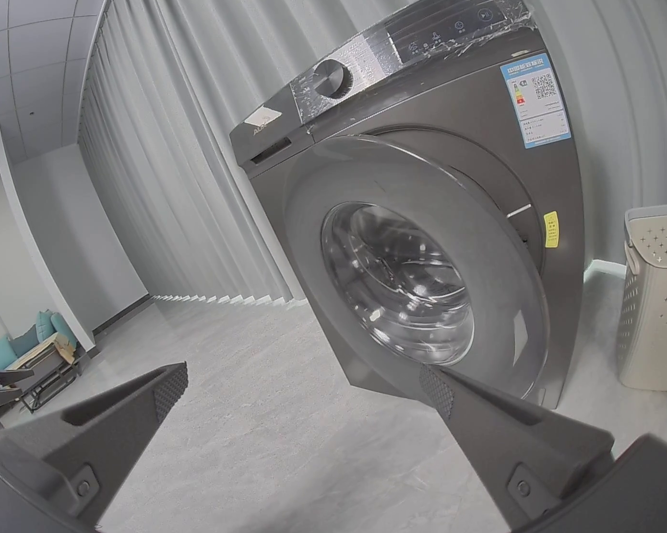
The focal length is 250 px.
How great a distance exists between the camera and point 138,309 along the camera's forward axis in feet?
10.081

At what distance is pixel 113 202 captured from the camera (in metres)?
2.400

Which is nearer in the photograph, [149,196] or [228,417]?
[228,417]

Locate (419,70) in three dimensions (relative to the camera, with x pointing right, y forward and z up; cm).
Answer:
(12.3, 26.8, 25.5)

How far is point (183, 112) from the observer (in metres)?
1.125

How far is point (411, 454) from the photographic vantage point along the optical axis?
537 millimetres

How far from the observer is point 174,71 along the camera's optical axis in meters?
0.994

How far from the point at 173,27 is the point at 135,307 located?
3.855 meters

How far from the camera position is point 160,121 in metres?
1.247

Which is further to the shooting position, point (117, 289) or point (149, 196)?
point (117, 289)

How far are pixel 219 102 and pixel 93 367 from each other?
8.574 ft

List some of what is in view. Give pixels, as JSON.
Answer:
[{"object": "sofa", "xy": [34, 335]}, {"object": "door", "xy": [403, 258]}]

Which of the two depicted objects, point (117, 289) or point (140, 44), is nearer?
point (140, 44)

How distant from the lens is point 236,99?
971 millimetres

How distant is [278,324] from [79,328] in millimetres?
2376

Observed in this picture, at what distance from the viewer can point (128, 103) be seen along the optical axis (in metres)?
1.304

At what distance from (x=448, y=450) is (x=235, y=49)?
5.258 feet

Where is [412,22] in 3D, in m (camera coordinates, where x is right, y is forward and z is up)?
(0.119, 0.235, 0.317)
